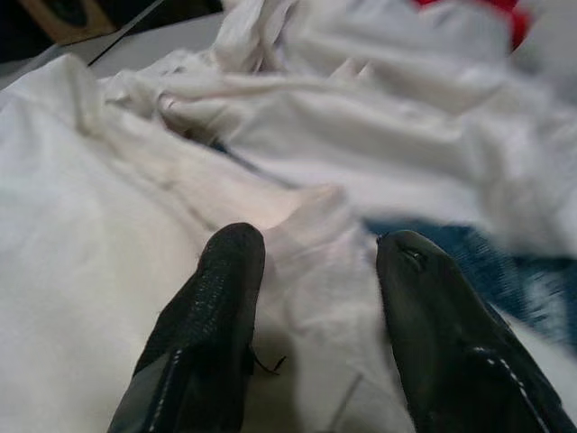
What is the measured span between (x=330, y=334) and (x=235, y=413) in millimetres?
30

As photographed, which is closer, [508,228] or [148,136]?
[508,228]

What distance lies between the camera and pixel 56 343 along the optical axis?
10.0cm

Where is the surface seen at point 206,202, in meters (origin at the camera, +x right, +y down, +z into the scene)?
(-0.033, -0.005, 0.141)

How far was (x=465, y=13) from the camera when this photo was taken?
6.76 inches

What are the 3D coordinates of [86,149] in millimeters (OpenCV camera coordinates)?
(-91, -30, 162)

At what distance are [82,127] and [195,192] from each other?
0.085 meters

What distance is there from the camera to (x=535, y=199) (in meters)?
0.120

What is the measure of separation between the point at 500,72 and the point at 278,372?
15.7 centimetres

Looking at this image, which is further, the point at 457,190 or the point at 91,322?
the point at 457,190

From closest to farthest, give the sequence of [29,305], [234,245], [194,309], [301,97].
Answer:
[194,309]
[234,245]
[29,305]
[301,97]

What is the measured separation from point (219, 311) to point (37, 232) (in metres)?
0.102

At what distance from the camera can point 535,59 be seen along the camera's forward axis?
20.9 centimetres

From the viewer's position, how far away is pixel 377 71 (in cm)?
16.6

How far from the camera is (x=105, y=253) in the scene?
0.120 meters

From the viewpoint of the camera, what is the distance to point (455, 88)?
0.158m

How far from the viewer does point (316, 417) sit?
0.079 m
